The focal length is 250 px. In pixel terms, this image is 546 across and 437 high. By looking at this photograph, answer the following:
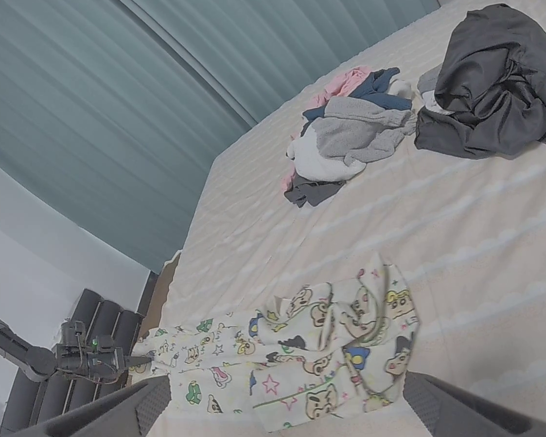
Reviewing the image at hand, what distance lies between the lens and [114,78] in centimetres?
126.9

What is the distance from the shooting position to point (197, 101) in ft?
4.67

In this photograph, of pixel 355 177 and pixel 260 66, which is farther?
pixel 260 66

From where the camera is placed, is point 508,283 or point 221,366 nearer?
point 508,283

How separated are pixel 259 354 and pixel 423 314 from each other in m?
0.24

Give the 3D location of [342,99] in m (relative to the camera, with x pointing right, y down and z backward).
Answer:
(0.147, -0.259, -0.512)

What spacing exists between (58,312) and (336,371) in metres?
2.11

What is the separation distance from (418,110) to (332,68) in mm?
1046

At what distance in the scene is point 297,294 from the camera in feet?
1.31

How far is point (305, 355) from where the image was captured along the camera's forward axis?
0.29m

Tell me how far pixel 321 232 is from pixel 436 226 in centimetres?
20.3

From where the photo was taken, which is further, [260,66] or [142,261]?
[142,261]

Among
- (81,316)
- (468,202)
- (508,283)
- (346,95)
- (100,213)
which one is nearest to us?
(508,283)

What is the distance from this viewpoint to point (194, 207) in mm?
1916

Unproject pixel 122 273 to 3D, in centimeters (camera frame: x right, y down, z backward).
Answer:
(-132.9, 44.8, -198.4)

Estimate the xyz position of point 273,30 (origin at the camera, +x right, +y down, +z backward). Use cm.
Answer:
(-0.3, -100.9, -120.0)

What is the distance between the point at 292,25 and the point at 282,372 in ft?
5.01

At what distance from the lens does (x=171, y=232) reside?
2045 mm

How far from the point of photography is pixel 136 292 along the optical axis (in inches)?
78.90

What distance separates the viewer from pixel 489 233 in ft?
0.82

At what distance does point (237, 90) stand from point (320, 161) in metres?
1.12

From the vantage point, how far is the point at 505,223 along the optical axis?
240 mm

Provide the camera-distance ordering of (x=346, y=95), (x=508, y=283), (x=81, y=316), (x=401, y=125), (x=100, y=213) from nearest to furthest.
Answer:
(x=508, y=283)
(x=401, y=125)
(x=346, y=95)
(x=81, y=316)
(x=100, y=213)
